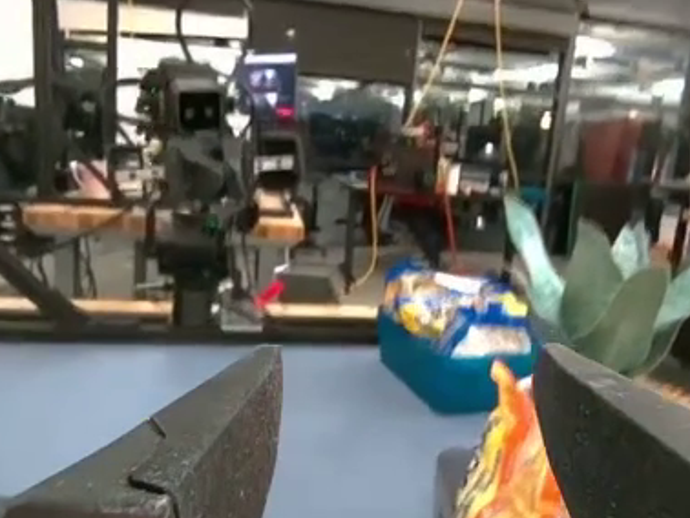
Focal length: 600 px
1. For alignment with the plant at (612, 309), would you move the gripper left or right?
For the plant at (612, 309), it's right.
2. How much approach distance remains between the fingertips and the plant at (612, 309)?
About 11.2 inches, forward only.
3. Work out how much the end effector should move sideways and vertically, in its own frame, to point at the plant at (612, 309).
It's 6.2 inches right and 4.4 inches down.
